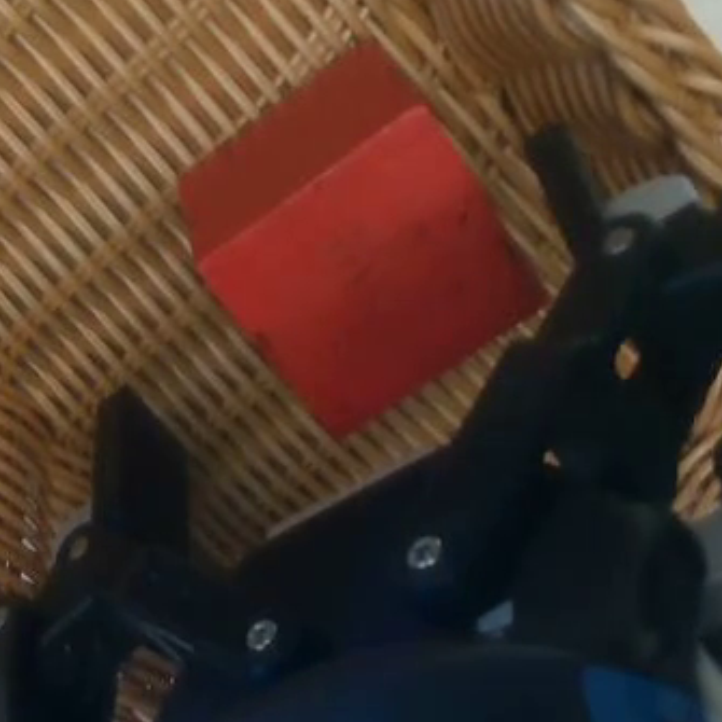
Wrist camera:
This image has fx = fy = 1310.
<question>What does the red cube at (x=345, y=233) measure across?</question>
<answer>50 mm</answer>
